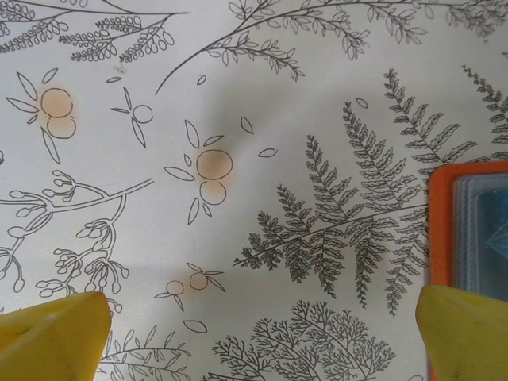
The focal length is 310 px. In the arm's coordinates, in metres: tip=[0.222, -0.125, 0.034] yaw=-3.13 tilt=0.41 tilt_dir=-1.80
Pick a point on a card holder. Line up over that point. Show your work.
Card holder: pixel (440, 230)
Spot straight below the gripper: (256, 279)
Offset right in the image ≈ 0.071 m
Offset up in the image ≈ 0.016 m
Image right, in the arm's axes = (cos(yaw), sin(yaw)) = (cos(-3.13), sin(-3.13)) = (-1.000, -0.012)
Image up, in the arm's axes = (-sin(yaw), cos(yaw)) = (0.012, -1.000)
Move = offset right × image right + offset up × image up = 0.071 × (-1.000, -0.012) + 0.016 × (0.012, -1.000) = (-0.071, -0.017) m
Target = tip + move = (0.222, -0.125) + (-0.071, -0.017) = (0.151, -0.142) m
Length of the move = √((-0.071)² + (-0.017)²) = 0.073 m
Lined up already (within 0.02 m)? 0.073 ≥ 0.02, so no
